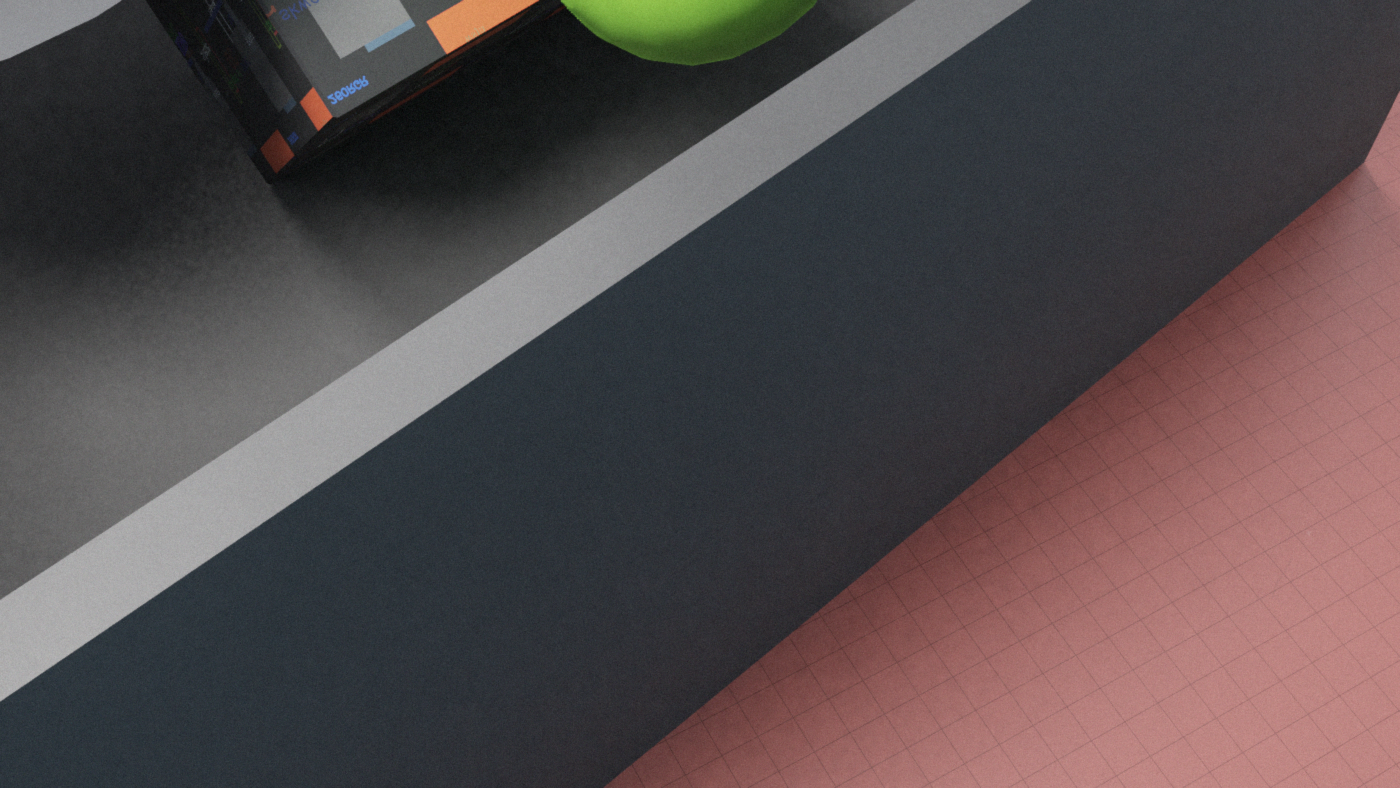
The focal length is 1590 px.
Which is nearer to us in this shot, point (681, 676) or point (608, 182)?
Point (681, 676)
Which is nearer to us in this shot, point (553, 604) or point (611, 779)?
Point (553, 604)
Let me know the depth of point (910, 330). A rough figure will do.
~30 cm
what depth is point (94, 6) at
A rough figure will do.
~31 cm
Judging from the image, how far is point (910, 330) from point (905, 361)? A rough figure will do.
~1 cm
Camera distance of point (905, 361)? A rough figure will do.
~31 cm
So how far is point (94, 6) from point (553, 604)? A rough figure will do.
~15 cm
